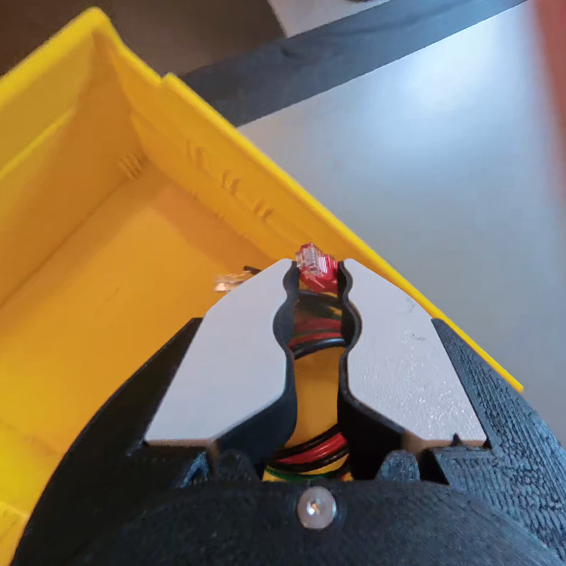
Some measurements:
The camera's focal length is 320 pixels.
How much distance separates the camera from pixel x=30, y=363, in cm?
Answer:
Approximately 22.1 cm
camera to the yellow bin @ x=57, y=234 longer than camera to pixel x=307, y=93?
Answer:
Nope
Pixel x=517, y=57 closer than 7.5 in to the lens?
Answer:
Nope
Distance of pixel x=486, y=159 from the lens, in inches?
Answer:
Approximately 11.7 in
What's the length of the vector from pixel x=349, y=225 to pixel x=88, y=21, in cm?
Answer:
Approximately 19.3 cm
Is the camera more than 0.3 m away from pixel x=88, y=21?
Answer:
Nope
